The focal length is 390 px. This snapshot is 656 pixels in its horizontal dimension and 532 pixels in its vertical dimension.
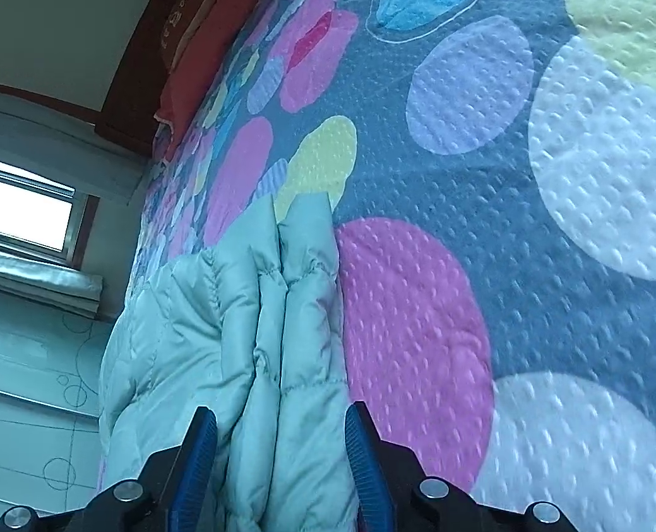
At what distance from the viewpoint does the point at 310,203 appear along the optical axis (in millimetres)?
192

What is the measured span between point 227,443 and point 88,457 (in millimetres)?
2280

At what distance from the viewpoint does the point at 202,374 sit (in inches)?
5.77

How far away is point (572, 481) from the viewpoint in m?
0.072

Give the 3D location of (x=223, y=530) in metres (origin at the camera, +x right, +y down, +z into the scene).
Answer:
(-0.032, 0.084, 0.100)

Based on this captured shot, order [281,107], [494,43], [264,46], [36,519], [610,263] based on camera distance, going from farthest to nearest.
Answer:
[264,46]
[281,107]
[494,43]
[610,263]
[36,519]

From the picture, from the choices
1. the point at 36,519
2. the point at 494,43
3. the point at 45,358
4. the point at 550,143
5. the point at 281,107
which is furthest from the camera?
the point at 45,358

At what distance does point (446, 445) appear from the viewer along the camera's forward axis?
10.9cm

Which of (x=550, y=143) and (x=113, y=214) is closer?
(x=550, y=143)

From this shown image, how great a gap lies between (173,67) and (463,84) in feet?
4.207

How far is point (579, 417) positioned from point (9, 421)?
2.451m

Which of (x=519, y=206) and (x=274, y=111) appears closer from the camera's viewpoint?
(x=519, y=206)

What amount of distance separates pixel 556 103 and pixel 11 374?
256.5cm

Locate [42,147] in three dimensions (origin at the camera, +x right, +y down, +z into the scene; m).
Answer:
(-1.237, -0.587, 1.334)

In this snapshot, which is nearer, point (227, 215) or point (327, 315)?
point (327, 315)

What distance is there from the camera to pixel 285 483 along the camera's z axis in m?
0.110

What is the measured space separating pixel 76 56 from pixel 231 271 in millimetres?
1854

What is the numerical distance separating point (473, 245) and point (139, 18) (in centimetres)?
180.1

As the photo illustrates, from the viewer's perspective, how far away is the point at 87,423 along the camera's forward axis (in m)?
1.822

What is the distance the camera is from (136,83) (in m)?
1.425

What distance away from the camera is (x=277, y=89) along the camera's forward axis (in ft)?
1.240

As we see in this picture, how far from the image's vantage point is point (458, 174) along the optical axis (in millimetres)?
143

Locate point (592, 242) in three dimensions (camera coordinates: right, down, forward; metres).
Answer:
(0.074, -0.009, 0.090)
